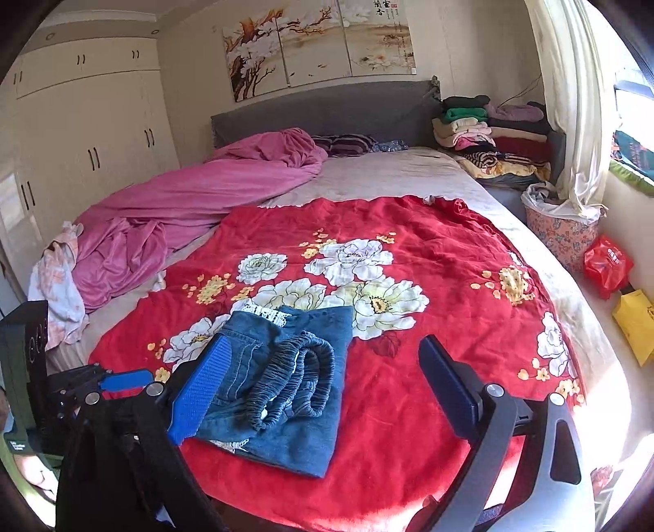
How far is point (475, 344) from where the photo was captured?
0.920 feet

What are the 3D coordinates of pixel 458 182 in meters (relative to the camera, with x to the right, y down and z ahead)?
(0.572, -0.371, 0.915)

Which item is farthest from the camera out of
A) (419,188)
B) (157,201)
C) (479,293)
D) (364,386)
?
(419,188)

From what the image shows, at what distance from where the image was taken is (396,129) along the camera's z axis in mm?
1802

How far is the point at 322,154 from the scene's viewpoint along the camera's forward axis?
5.100 ft

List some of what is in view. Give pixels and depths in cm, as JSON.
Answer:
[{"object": "red flowered blanket", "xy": [428, 287], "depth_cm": 40.1}]

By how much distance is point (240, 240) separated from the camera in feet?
2.256

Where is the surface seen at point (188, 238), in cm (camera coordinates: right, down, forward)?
(-47.7, -10.9, 78.4)

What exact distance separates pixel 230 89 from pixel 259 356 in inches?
109.21

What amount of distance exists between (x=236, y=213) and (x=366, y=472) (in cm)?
82.9

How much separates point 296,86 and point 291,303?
2.354 m

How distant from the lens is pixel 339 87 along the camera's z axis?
5.890ft

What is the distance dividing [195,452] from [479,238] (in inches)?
25.29

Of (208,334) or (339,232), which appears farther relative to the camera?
(339,232)

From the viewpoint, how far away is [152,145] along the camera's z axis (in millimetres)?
2088

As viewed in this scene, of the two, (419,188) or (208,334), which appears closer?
(208,334)

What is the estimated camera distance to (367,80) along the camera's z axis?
5.861 feet

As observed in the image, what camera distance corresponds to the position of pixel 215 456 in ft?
0.715
